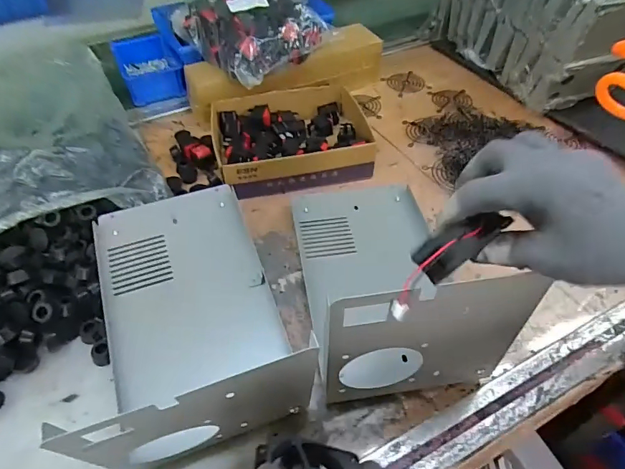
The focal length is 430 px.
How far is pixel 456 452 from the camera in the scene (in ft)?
1.202

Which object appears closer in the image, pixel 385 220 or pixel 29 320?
pixel 29 320

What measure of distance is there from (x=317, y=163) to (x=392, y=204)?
0.114m

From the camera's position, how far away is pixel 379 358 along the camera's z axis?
1.353 feet

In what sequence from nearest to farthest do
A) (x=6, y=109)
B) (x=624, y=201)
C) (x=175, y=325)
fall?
(x=624, y=201) < (x=175, y=325) < (x=6, y=109)

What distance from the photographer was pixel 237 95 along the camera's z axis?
2.172 feet

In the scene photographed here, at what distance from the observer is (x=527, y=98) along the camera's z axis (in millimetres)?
689

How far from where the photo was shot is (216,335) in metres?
0.421

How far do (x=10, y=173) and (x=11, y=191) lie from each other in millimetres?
22

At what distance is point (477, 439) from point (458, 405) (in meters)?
0.032

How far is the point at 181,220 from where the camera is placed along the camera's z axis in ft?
1.623

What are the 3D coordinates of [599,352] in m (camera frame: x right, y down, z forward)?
(0.280, 0.115, 0.424)

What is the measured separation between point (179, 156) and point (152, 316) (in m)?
0.277

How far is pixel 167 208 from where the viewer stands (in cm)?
50.4

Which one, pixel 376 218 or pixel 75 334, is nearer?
pixel 75 334

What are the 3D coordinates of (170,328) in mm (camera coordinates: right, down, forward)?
(-139, 91, 423)

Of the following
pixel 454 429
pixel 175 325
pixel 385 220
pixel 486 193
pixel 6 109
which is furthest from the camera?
pixel 6 109

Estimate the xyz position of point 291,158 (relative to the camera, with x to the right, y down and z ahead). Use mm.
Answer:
(-28, -98, 566)

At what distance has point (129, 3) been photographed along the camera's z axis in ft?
4.078

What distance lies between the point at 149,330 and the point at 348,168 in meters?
0.324

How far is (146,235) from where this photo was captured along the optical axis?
48.1 cm

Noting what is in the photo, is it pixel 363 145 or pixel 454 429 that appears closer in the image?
pixel 454 429

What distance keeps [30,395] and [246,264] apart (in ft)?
0.783
